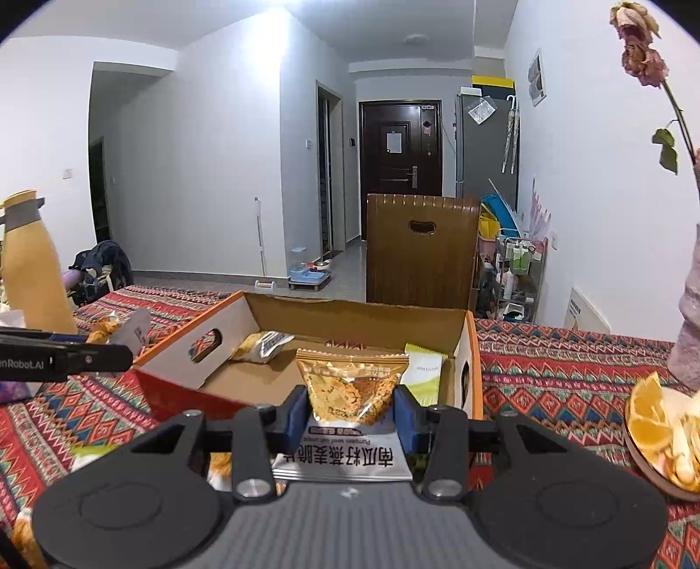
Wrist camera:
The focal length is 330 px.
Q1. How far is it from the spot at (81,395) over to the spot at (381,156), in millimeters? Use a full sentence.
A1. The vector from the spot at (81,395) to the spot at (381,156) has a length of 4611 mm.

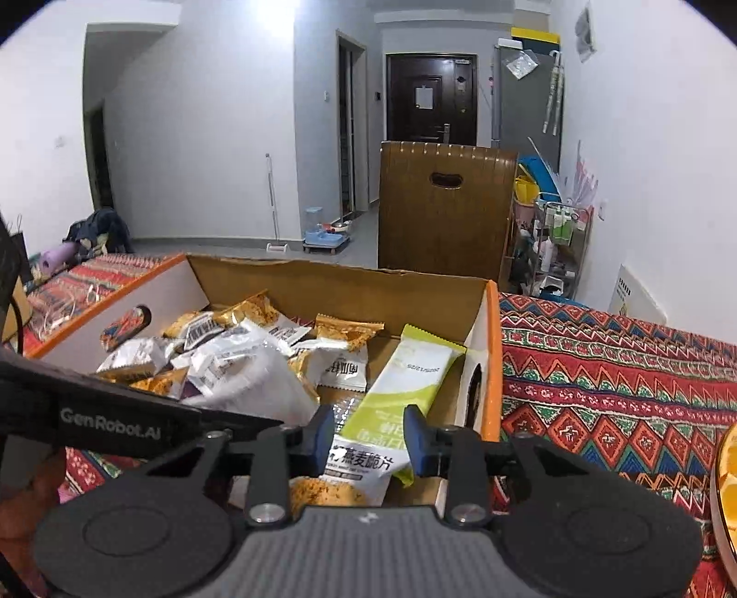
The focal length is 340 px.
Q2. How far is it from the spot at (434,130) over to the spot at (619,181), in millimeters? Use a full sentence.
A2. The vector from the spot at (434,130) to the spot at (619,181) has a length of 3352 mm.

